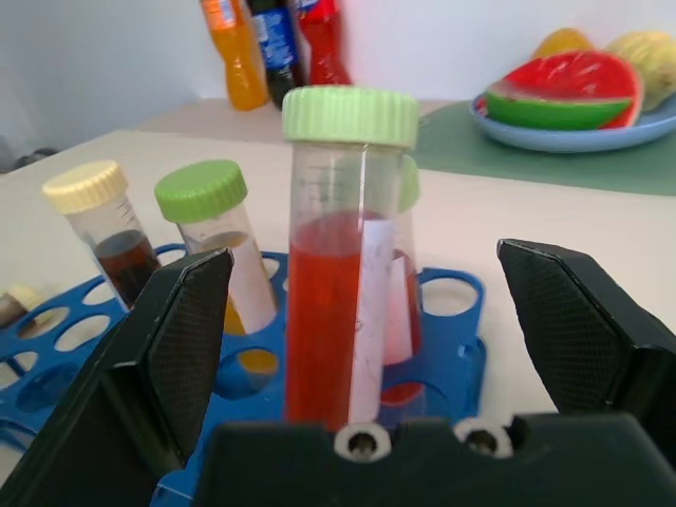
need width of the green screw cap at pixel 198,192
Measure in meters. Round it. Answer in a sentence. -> The real-world width of the green screw cap at pixel 198,192 is close to 0.03 meters.
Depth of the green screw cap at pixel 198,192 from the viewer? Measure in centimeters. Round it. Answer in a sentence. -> The range from the camera to the green screw cap at pixel 198,192 is 15 centimeters.
